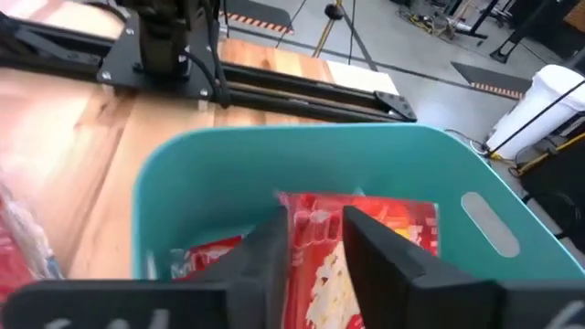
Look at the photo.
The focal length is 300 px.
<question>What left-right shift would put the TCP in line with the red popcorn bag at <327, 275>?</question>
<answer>right: 5 millimeters</answer>
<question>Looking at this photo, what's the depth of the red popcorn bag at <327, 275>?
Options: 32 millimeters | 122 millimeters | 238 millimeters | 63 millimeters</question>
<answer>122 millimeters</answer>
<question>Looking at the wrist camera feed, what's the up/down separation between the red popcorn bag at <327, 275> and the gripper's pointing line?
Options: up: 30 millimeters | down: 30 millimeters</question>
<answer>down: 30 millimeters</answer>
